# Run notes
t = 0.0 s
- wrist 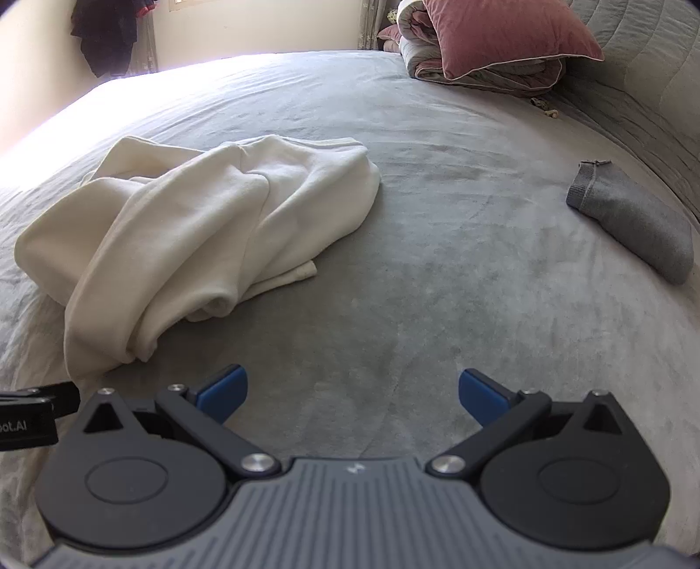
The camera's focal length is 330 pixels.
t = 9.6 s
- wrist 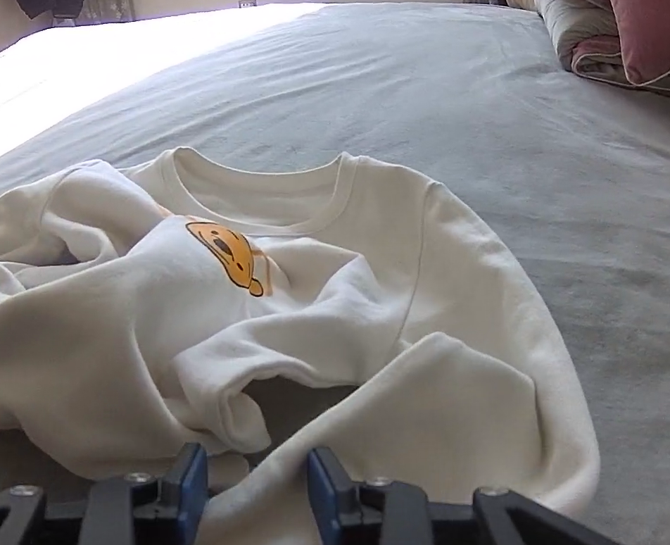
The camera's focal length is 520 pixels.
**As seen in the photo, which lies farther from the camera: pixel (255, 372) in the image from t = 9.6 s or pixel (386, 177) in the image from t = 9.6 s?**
pixel (386, 177) in the image from t = 9.6 s

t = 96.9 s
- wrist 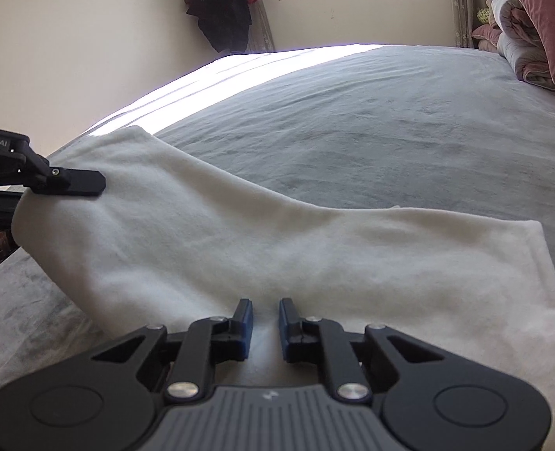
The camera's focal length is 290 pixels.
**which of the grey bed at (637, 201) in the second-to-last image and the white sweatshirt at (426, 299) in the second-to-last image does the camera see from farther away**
the grey bed

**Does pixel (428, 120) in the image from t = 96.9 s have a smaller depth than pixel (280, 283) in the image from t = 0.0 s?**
no

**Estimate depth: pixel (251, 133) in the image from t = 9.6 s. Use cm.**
53.1cm

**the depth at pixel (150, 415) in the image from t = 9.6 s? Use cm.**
16.8cm

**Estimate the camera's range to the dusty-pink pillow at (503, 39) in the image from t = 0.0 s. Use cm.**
51.5cm

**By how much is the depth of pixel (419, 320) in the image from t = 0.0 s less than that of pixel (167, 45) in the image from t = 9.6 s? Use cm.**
77.5cm

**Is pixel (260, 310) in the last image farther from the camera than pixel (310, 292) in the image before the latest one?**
no

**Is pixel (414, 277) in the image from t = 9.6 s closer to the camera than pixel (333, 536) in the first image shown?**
no

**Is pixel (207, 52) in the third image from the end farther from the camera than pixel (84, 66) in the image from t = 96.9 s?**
yes

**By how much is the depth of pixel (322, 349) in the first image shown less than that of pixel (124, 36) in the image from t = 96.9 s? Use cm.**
134.2cm

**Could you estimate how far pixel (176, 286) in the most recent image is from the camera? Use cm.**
14.2cm

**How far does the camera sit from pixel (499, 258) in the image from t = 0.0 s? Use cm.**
26.1cm

